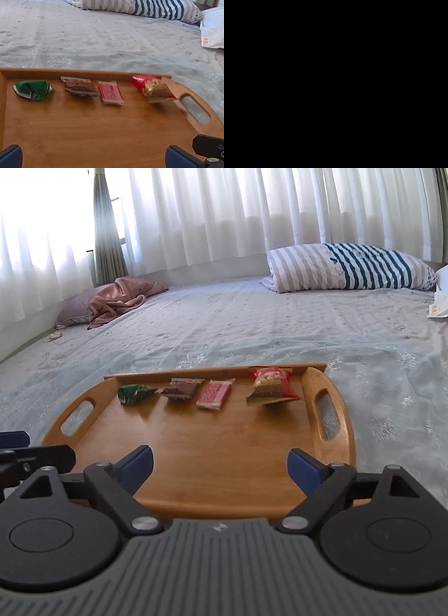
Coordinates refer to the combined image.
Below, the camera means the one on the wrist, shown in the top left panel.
I'm about to grab the green packet at (33, 90). How wide is it, in m? Number only.
0.030
Which is the more faraway one, the bed at (67, 39) or the red wafer pack at (111, 93)?
bed
